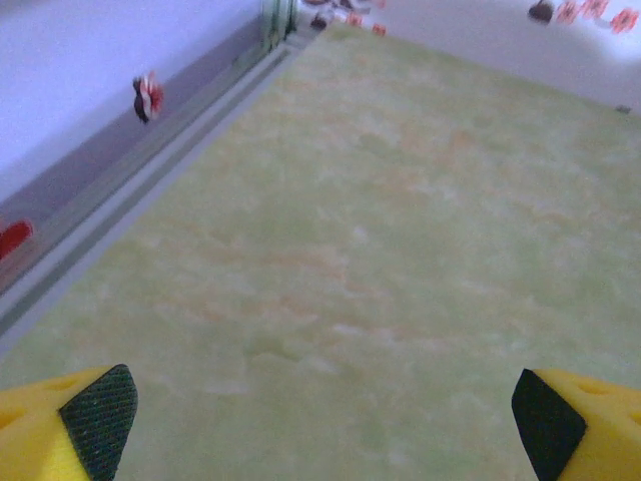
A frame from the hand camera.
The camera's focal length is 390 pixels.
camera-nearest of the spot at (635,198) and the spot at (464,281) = The spot at (464,281)
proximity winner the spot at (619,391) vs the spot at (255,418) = The spot at (619,391)
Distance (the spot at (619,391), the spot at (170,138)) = 33cm
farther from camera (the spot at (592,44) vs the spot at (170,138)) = The spot at (592,44)
